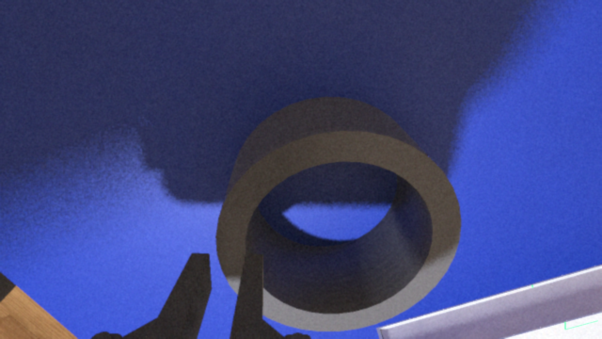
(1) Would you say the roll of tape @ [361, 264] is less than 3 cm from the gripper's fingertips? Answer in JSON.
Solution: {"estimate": false}
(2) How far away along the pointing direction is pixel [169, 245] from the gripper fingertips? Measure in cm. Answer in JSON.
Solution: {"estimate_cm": 5.0}
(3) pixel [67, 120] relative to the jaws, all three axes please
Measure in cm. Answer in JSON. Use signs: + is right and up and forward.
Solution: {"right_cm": -7.8, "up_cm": 5.3, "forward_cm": 4.5}
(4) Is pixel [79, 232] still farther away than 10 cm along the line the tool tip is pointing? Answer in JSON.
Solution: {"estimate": false}
